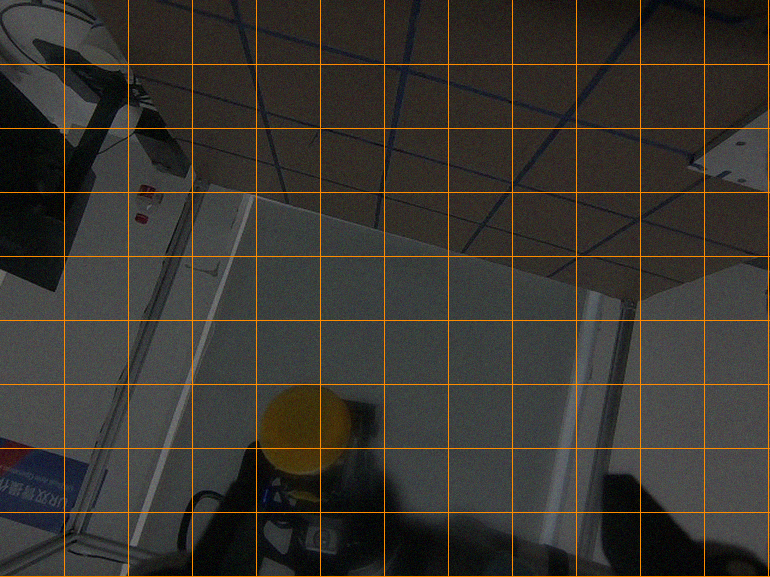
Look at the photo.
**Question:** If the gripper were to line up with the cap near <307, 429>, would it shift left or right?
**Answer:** Left

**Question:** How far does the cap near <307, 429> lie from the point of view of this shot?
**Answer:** Roughly 0.315 m

